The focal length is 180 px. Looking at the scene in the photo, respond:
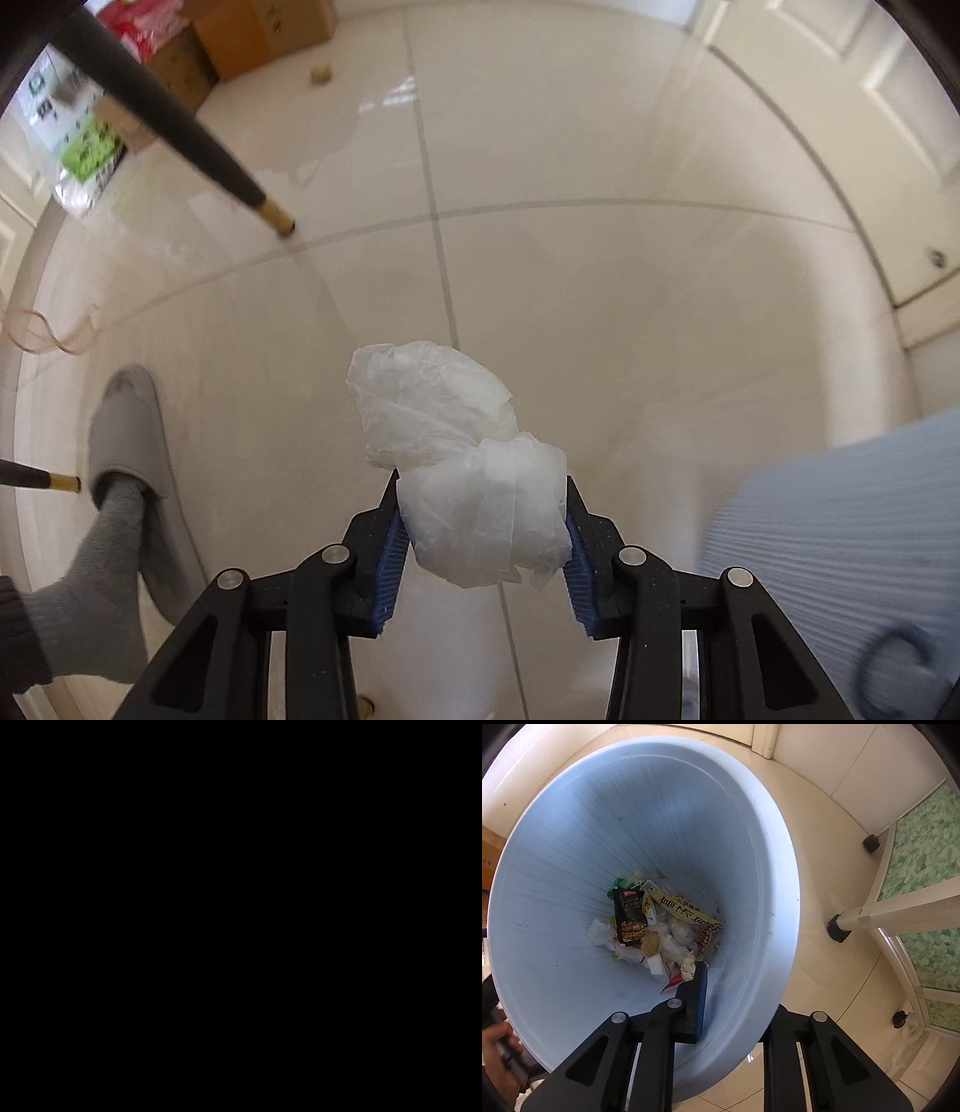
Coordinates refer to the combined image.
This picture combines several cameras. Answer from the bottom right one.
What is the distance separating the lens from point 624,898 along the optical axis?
0.689 feet

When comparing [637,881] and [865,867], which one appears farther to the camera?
[865,867]

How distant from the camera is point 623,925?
21.1 centimetres

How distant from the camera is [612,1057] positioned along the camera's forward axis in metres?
0.043

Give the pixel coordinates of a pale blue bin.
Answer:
(571, 843)

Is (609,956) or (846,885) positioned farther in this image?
(846,885)

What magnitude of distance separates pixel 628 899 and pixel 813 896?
306mm

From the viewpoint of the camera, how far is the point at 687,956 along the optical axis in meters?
0.225

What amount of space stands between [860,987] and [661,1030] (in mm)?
382

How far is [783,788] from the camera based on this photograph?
36.3cm

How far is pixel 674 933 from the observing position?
22.4 centimetres

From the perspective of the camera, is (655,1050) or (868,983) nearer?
(655,1050)

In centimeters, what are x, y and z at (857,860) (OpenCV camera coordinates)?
(33.0, -13.8, 31.6)

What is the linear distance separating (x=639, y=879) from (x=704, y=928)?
105mm

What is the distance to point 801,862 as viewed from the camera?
0.320 meters

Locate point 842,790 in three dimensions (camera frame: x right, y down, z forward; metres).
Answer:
(0.321, -0.329, 0.290)

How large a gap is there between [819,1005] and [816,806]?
1.501 ft

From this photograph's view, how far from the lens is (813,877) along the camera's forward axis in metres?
0.315
